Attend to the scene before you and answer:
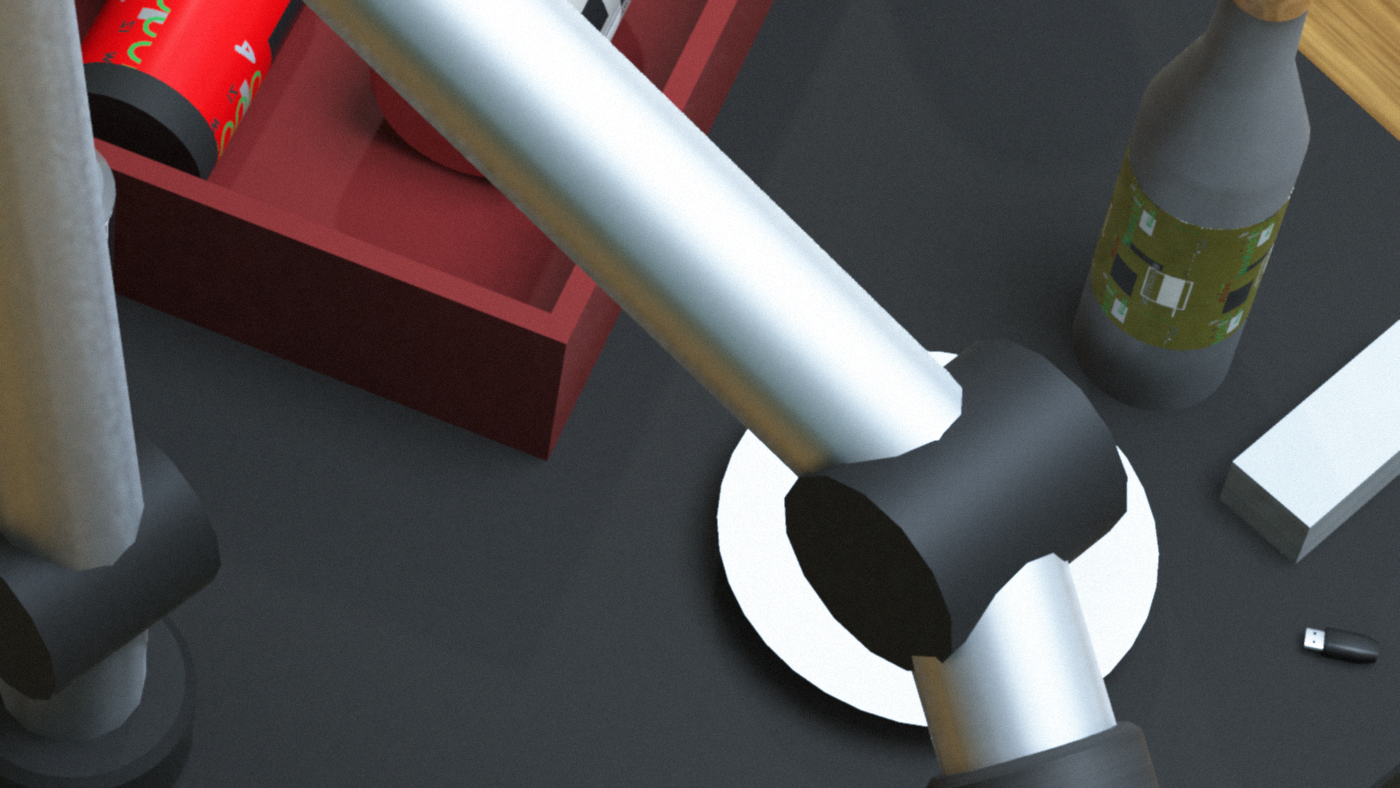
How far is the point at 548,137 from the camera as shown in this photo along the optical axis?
1.352 m

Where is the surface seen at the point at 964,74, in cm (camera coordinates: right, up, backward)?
(10.1, 12.2, -196.0)

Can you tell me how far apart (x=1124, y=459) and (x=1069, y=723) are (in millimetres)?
473

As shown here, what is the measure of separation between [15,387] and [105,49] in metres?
0.304

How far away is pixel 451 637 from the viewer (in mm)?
1794

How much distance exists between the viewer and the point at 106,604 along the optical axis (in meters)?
1.637

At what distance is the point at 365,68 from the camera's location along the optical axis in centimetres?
192.5

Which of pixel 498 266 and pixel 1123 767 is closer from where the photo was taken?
pixel 1123 767

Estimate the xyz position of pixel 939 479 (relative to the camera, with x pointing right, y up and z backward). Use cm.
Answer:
(6.4, -2.3, -137.0)

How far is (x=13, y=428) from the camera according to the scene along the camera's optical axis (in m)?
1.580

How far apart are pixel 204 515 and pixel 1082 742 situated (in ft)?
1.271

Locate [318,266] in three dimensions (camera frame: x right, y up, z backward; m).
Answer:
(-0.134, 0.045, -1.797)

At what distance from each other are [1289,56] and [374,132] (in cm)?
36.5

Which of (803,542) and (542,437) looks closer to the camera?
(803,542)

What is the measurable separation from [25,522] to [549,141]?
33.2 centimetres

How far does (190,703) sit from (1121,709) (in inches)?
13.03

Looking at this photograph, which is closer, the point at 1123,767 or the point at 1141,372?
the point at 1123,767

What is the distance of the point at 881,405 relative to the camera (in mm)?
1373

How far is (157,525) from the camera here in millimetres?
1645

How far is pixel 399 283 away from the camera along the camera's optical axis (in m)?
1.787

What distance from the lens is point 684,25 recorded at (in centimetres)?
195.4
